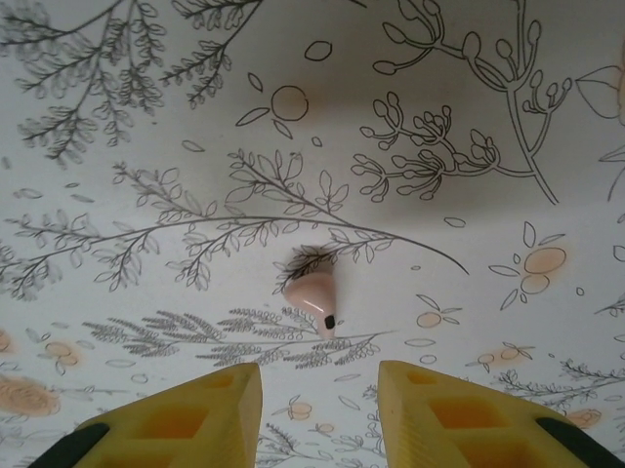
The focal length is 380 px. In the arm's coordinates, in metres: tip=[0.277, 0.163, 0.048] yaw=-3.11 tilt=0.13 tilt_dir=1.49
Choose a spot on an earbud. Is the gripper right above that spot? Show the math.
Earbud: pixel (311, 292)
Where the gripper would land: (319, 307)
Offset right in the image ≈ -0.003 m
Offset up in the image ≈ 0.004 m
Image right, in the arm's axes = (cos(yaw), sin(yaw)) = (cos(-3.11), sin(-3.11)) = (-1.000, -0.032)
Image up, in the arm's axes = (-sin(yaw), cos(yaw)) = (0.032, -1.000)
Move = offset right × image right + offset up × image up = -0.003 × (-1.000, -0.032) + 0.004 × (0.032, -1.000) = (0.003, -0.004) m
Goal = tip + move = (0.277, 0.163) + (0.003, -0.004) = (0.280, 0.159) m
Length of the move = √(0.003² + (-0.004)²) = 0.005 m
Lined up (within 0.02 m)? 0.005 < 0.02, so yes
